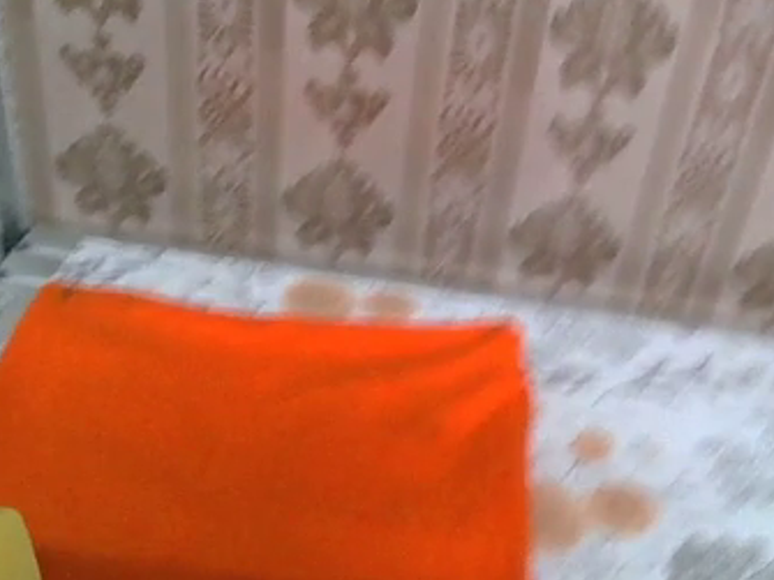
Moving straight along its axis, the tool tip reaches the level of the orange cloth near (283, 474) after 22.3 cm.
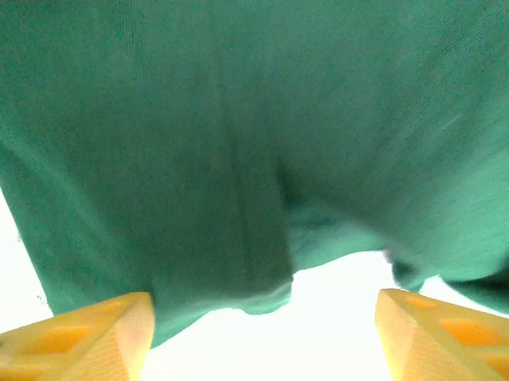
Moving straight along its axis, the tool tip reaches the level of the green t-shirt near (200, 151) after 2.2 cm.
